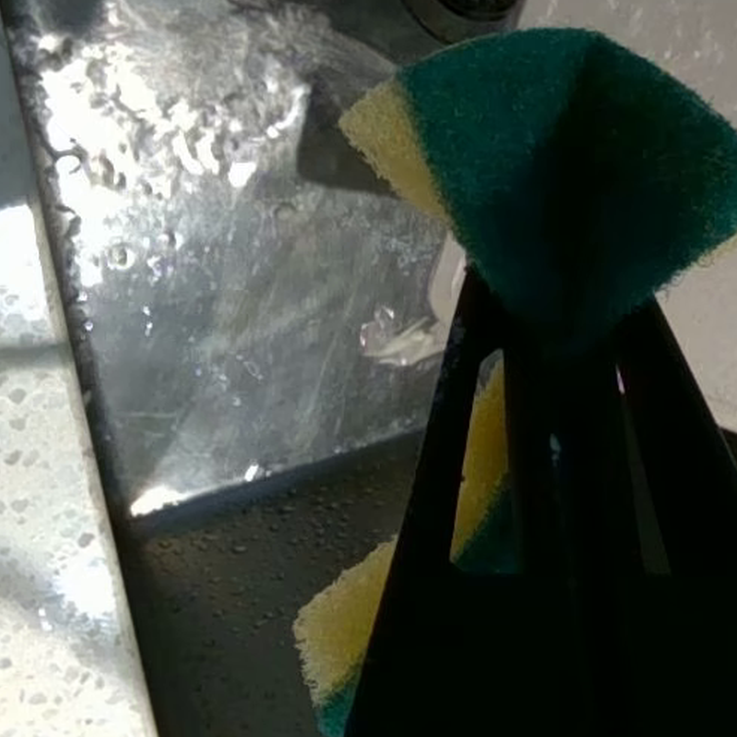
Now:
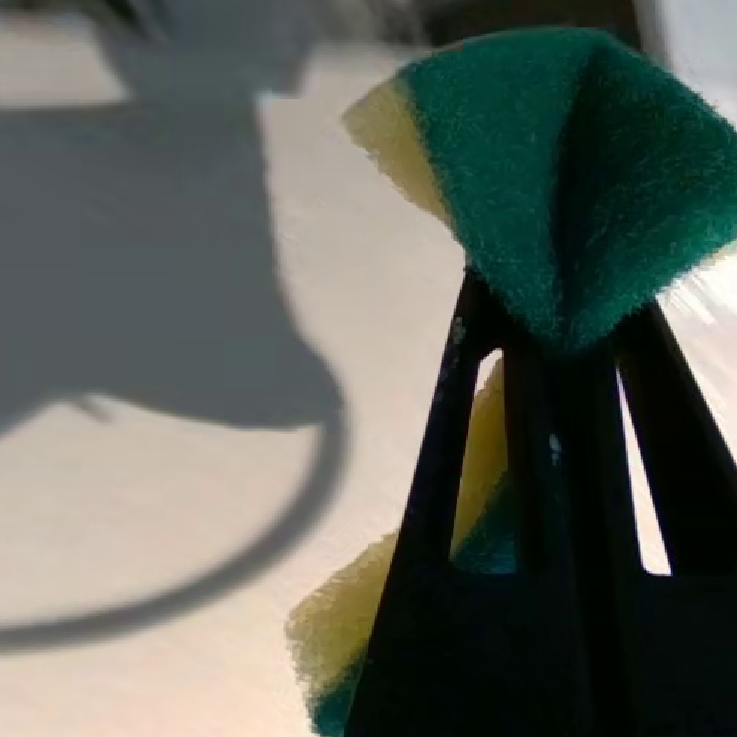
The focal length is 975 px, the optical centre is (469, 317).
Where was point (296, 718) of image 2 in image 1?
out of view
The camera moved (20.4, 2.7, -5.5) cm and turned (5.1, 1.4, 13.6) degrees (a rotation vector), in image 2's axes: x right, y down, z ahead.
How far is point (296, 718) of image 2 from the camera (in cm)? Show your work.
Match in image 1: out of view, so can't triangulate
Depth ≈ 45.0 cm
